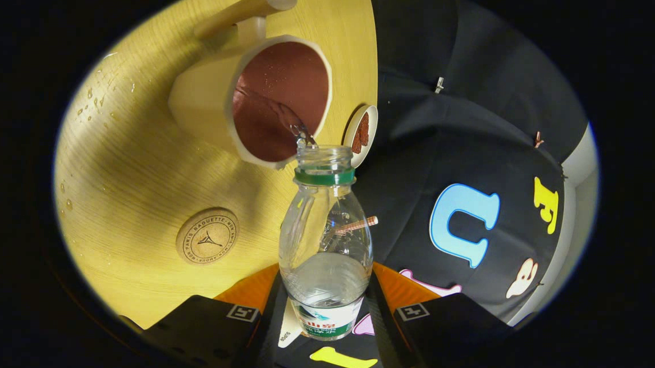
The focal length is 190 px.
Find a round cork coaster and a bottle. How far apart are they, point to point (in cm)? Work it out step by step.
Round cork coaster: at (207, 236), depth ≈ 17.9 cm
Bottle: at (326, 259), depth ≈ 9.5 cm
Gap across the image ≈ 14.2 cm
Depth gap = 17.9 - 9.5 = 8.4 cm
Total distance = √(gap across the image² + depth gap²) = √(14.2² + 8.4²) = 16.5 cm
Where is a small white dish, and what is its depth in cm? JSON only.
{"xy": [364, 110], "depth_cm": 43.8}
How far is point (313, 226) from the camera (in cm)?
9.5
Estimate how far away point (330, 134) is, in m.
0.383
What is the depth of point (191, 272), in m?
0.161
